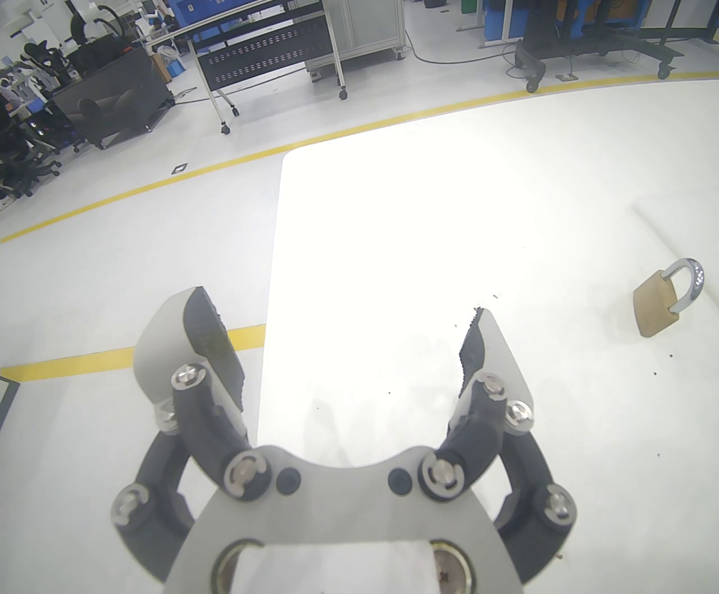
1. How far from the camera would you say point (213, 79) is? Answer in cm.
212.3
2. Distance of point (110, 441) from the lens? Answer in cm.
98.1
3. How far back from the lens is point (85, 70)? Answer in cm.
266.1
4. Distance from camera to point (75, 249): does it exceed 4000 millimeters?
No.
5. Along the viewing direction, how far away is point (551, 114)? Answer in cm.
37.9
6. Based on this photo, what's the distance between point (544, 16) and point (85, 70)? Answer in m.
4.457
